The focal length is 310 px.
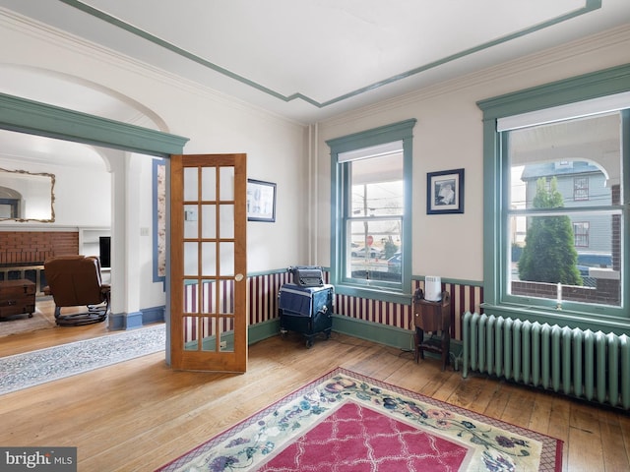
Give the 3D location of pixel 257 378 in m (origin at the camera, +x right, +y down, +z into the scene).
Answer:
(-0.53, 1.32, 2.91)

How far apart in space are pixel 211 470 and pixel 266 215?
273cm

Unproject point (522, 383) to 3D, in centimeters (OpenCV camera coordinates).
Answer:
(181, 129, 275)

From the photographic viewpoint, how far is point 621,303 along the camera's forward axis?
251 cm

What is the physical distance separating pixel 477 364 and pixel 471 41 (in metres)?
2.79

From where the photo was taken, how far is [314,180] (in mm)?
4402

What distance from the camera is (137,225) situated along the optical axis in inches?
178

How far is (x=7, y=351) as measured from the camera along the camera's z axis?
354 centimetres

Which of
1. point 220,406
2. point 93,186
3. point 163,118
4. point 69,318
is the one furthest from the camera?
point 93,186

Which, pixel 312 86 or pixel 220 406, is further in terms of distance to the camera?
pixel 312 86

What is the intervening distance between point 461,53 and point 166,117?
2.76 meters

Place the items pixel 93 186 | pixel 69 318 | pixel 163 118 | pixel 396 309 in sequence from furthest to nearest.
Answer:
pixel 93 186 → pixel 69 318 → pixel 396 309 → pixel 163 118

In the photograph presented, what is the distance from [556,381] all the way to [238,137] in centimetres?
382

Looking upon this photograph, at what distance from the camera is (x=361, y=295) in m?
3.96

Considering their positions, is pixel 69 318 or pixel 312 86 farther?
pixel 69 318

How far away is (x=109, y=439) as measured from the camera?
2.04m

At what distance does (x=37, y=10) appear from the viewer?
7.04 feet

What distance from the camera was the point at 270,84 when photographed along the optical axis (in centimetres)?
328

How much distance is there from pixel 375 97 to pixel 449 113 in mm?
844

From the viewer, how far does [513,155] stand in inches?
119

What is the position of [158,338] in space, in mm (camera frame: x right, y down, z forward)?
(-1993, 1314, 4020)

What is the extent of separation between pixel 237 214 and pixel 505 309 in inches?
105

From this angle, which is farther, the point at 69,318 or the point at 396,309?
the point at 69,318
